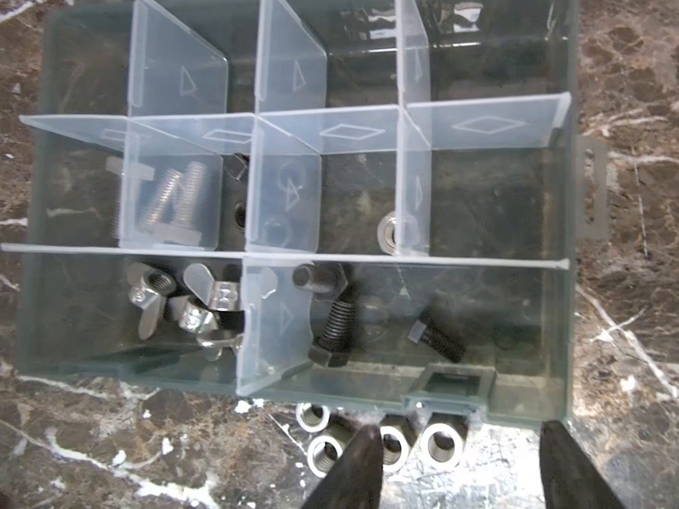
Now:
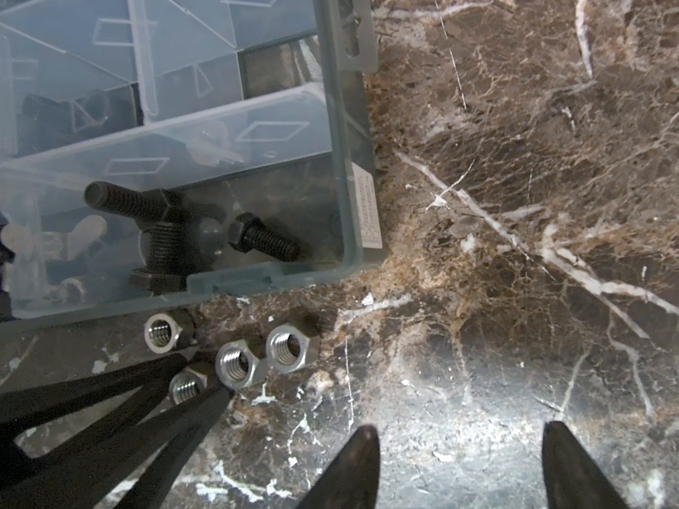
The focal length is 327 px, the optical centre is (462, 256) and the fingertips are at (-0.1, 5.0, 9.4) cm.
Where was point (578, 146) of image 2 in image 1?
out of view
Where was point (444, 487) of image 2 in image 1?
out of view
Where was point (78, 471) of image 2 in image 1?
out of view
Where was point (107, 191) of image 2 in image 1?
[313, 277]
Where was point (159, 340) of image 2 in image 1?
[309, 419]
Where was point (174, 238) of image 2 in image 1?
[349, 318]
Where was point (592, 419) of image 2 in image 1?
out of view
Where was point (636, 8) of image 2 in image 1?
out of view
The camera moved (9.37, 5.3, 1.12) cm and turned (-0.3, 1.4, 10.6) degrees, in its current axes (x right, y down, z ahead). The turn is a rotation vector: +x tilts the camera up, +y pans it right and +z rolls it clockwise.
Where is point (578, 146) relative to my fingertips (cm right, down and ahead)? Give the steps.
Match in image 1: out of view, so can't triangulate
Depth by eye ~ 16.4 cm
Right of the camera ~ 5.8 cm
Down from the camera ~ -5.2 cm
Offset = (right, down, depth) - fingertips = (5.8, -5.2, 16.4) - (-0.1, 5.0, 9.4) = (5.9, -10.2, 7.0) cm
Is that point where the fingertips would close? no
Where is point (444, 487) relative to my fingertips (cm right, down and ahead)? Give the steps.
Match in image 1: out of view, so can't triangulate
Depth by eye ~ 16.9 cm
Right of the camera ~ -1.0 cm
Down from the camera ~ 11.2 cm
Offset = (right, down, depth) - fingertips = (-1.0, 11.2, 16.9) - (-0.1, 5.0, 9.4) = (-0.9, 6.2, 7.5) cm
Is that point where the fingertips would close? no
